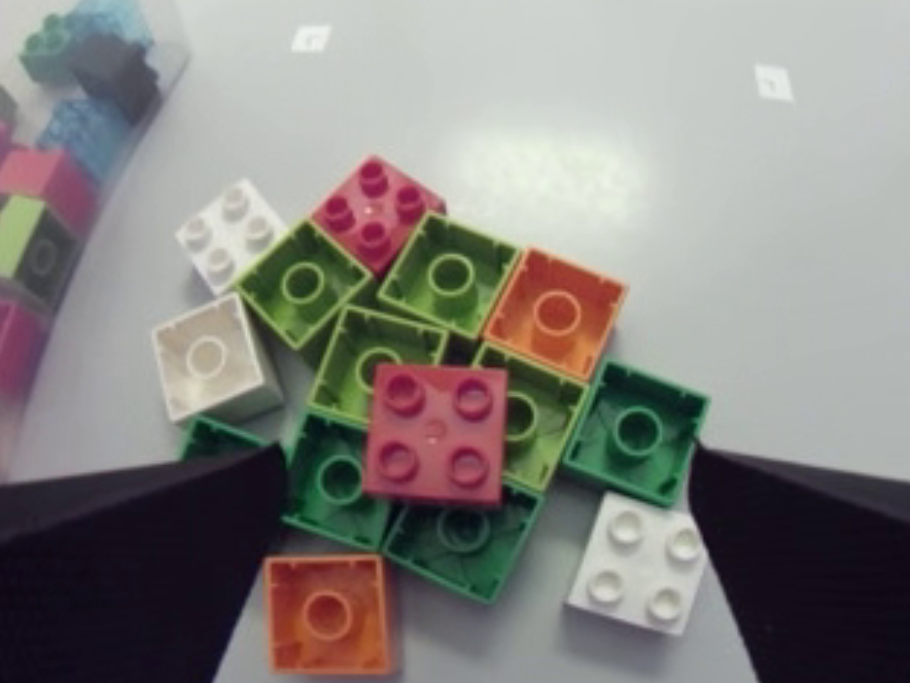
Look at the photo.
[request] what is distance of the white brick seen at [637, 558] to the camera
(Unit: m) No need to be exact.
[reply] It's roughly 0.16 m from the lens.
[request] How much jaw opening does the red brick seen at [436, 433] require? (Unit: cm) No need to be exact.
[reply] Best guess: 3 cm.
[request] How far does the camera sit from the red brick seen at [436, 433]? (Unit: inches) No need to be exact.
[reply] I'd estimate 6 in.
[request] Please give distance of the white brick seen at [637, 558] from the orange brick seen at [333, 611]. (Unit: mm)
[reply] Looks like 80 mm.
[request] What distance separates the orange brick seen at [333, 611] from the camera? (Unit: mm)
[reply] Close to 156 mm.
